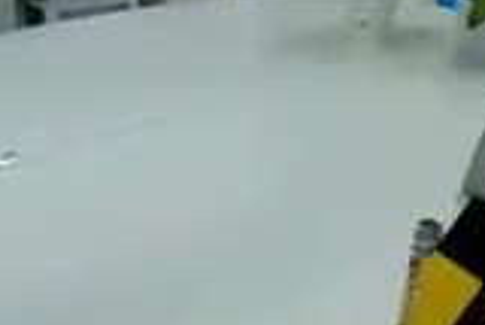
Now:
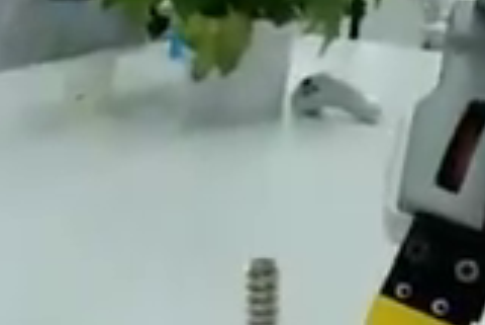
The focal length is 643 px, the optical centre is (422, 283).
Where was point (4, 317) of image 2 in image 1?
[302, 180]
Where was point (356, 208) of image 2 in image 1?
out of view
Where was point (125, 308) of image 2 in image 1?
[406, 190]
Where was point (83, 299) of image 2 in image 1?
[370, 178]
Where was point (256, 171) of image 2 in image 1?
out of view
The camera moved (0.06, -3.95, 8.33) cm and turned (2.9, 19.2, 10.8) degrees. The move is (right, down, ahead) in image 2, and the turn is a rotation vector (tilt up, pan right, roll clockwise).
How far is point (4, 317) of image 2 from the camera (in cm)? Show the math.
Same point in image 1: (302, 180)
Lens distortion: too large to triangulate
Depth: about 30.5 cm
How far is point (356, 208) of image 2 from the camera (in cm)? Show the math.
Same point in image 1: out of view, so can't triangulate
Depth: about 52.1 cm
